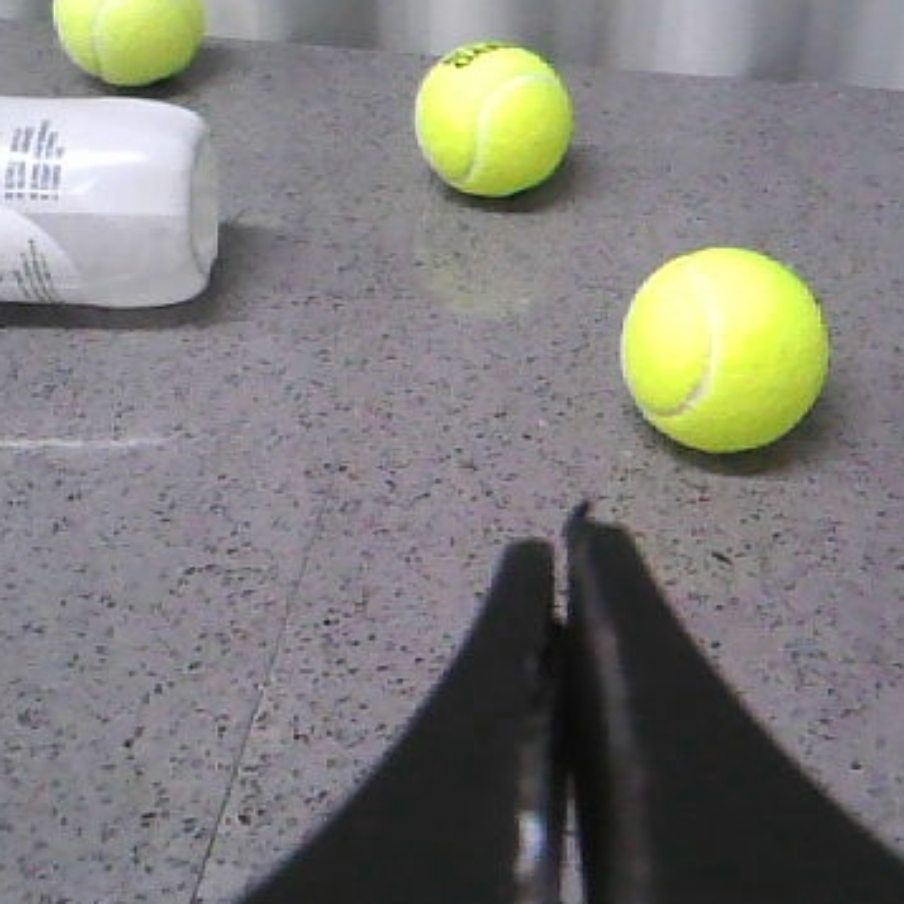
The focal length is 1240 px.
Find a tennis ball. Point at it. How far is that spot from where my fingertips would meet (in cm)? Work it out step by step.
Where the fingertips would meet: pixel (578, 626), depth ≈ 11.7 cm
Tennis ball: pixel (725, 338), depth ≈ 37.7 cm
Ahead = object depth - fingertip depth = 37.7 - 11.7 = 26.0 cm
Right of the fingertips ≈ 5.1 cm
Down from the fingertips ≈ -1.6 cm
Total distance = √(ahead² + right² + down²) = √(26.0² + 5.1² + (-1.6)²) = 26.5 cm
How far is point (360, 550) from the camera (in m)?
0.368
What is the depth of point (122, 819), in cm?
29.4
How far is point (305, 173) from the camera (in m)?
0.559
